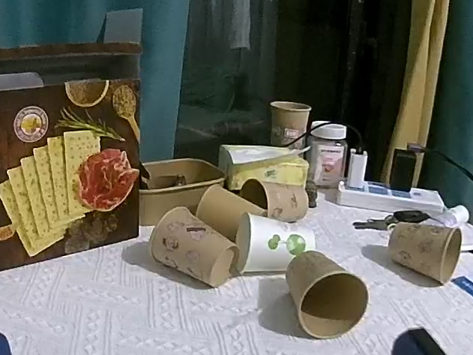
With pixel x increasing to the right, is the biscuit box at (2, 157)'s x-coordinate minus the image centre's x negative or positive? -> Negative
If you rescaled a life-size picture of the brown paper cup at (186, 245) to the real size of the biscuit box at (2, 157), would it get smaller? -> No
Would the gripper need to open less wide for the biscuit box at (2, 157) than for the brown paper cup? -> No
